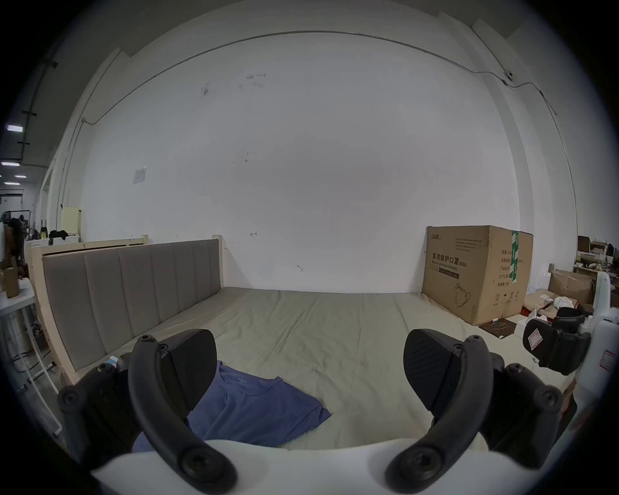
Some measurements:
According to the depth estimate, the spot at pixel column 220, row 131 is 1165mm from the camera.
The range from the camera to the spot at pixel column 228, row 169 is 1191mm.
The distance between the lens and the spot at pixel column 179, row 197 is 1222mm.
